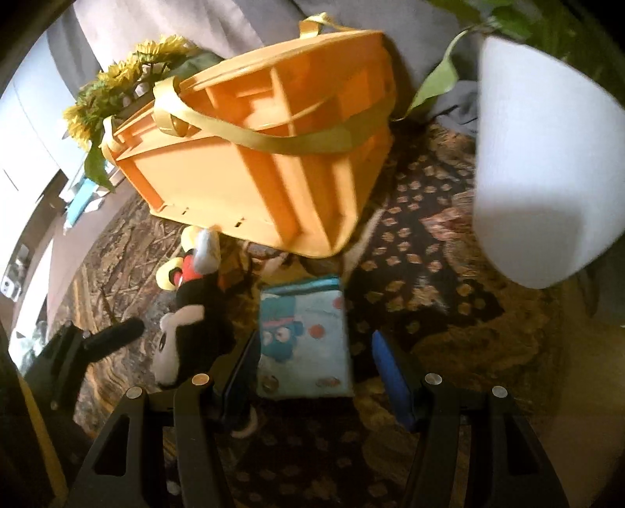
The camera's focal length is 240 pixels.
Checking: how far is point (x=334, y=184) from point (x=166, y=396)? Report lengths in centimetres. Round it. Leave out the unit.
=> 15
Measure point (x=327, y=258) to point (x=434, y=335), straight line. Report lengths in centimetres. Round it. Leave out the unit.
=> 10
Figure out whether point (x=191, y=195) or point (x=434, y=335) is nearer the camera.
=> point (x=434, y=335)
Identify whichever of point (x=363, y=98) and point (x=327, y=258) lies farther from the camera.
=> point (x=327, y=258)
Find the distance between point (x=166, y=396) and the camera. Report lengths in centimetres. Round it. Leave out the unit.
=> 7
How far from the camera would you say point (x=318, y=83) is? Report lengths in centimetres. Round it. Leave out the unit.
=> 9
